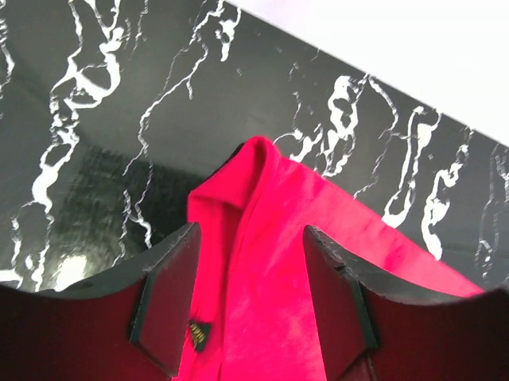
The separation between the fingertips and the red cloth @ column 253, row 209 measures 1.4 in.
